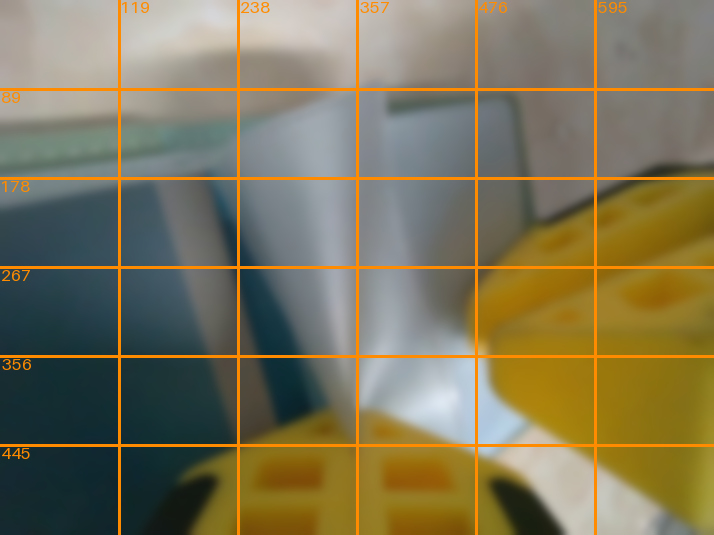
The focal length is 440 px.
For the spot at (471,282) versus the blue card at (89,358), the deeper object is the spot at (471,282).
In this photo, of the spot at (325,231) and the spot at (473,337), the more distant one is the spot at (473,337).
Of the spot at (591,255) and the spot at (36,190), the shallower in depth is the spot at (36,190).
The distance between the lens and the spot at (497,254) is 11.5 cm.
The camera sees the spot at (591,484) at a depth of 17.4 cm.
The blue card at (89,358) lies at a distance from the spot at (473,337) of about 7.8 cm.
